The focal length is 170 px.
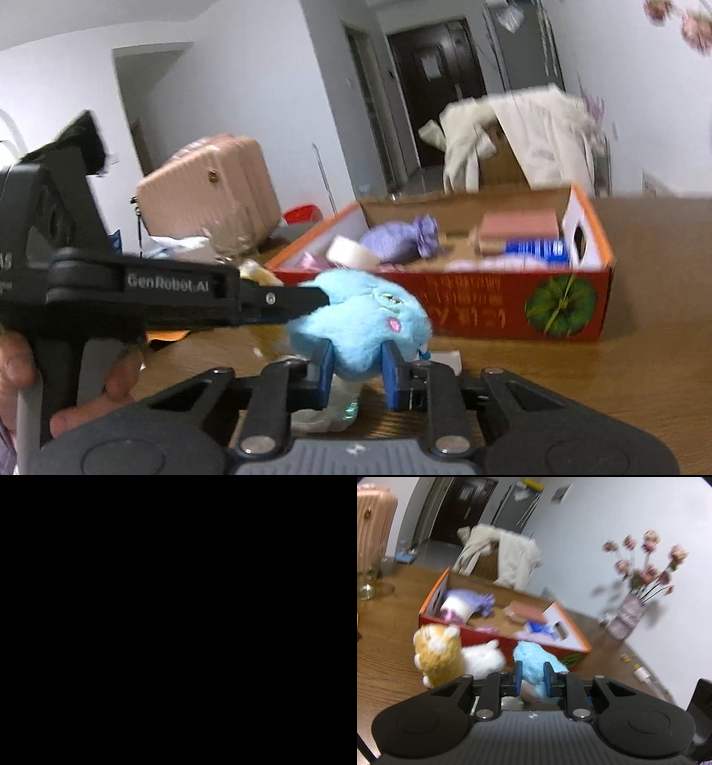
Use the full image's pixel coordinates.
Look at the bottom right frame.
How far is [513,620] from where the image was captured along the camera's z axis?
42.3 centimetres

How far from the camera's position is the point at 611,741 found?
4.1 cm

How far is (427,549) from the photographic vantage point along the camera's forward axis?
9.143ft

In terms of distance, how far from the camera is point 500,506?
2285mm

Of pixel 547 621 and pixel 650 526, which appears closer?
pixel 547 621

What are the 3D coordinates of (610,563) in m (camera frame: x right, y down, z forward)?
(0.525, -0.423, 0.997)

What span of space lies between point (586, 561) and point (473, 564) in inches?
33.33

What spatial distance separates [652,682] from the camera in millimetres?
544

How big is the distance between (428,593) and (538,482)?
11.881ft

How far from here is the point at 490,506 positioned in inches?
135.80

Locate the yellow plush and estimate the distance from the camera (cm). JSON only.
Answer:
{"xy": [438, 653], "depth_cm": 13.7}

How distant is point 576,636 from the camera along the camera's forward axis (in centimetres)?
38.8

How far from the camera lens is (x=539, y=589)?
5.716 ft

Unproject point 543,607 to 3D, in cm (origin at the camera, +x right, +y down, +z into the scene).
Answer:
(3.1, -5.3, 51.1)

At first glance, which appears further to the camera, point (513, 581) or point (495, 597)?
point (513, 581)

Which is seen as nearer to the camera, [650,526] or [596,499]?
[650,526]

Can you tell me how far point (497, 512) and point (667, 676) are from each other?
3.104 m

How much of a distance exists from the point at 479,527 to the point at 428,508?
3114 mm
